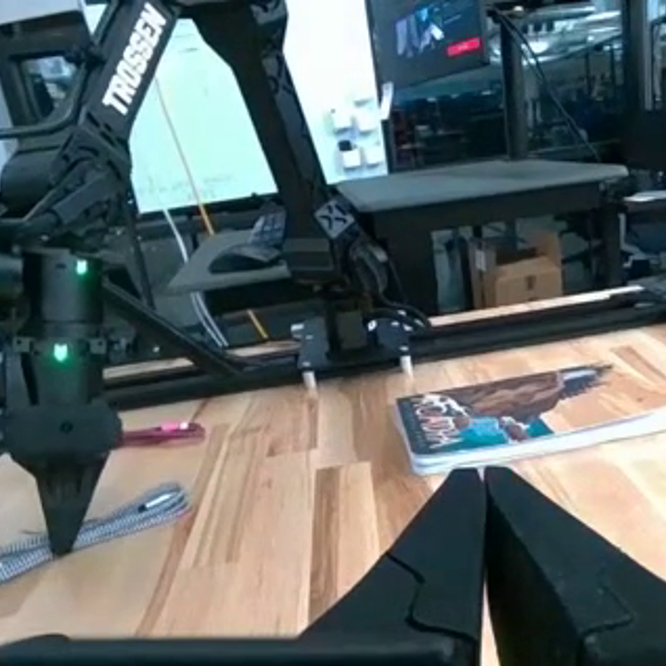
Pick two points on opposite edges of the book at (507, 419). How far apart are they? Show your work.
Real size ≈ 22.0 cm
Edges: (405, 438), (655, 393)
Size in the image = √((655 − 405)² + (438 − 393)²) = 254 px
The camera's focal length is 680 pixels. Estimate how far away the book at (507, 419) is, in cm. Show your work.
Distance = focal length × real size ÷ size in the image = 680 × 22.0 ÷ 254 = 58.9 cm
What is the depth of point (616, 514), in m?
0.435
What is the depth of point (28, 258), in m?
0.413
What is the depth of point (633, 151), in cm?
274.7
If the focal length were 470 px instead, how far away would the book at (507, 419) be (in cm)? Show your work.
Distance = focal length × real size ÷ size in the image = 470 × 22.0 ÷ 254 = 40.7 cm
